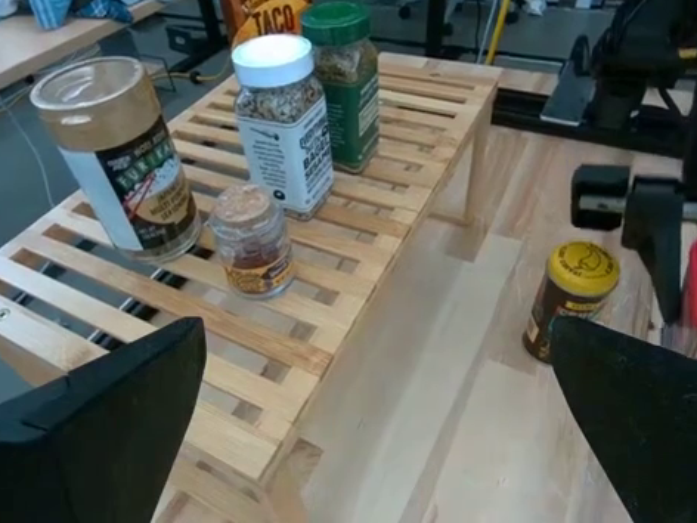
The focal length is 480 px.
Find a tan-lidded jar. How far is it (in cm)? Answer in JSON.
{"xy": [95, 101], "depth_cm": 23.1}
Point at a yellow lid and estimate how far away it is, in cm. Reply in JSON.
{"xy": [581, 265], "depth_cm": 35.7}
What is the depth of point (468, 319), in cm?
48.3
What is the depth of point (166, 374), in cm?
8.4
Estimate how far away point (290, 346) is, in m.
0.257
